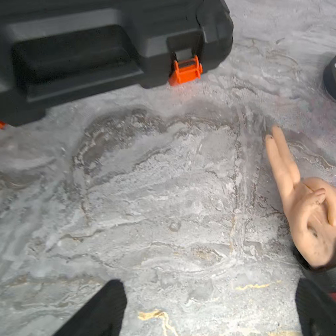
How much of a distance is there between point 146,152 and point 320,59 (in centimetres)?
34.0

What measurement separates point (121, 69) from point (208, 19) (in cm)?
11.3

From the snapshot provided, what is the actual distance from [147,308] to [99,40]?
28.1 cm

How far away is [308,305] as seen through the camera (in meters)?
0.081

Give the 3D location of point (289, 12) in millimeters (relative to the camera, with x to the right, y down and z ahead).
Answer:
(221, -265, 364)

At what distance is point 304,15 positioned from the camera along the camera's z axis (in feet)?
1.197

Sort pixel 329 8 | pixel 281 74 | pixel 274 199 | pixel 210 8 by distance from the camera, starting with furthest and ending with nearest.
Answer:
pixel 329 8 > pixel 281 74 > pixel 274 199 > pixel 210 8

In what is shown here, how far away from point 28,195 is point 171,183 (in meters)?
0.155

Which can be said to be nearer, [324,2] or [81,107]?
[81,107]

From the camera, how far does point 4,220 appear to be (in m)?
0.272

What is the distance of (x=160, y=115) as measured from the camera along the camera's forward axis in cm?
30.5

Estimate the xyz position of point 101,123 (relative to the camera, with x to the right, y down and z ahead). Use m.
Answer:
(-0.079, -0.052, 0.299)

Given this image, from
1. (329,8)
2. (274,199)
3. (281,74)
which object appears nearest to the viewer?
(274,199)

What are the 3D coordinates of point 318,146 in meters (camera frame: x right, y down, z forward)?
(0.237, -0.033, 0.307)

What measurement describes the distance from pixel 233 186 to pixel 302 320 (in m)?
0.210

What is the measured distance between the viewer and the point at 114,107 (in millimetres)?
305

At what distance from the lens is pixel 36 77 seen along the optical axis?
10.27 inches

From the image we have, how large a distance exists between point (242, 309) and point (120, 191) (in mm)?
199

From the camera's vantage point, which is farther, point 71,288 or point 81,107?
point 81,107

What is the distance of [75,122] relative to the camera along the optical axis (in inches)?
11.72

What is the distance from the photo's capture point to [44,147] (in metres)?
0.290

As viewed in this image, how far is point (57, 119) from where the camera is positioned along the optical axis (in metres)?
0.297

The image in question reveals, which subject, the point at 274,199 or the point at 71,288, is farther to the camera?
the point at 274,199
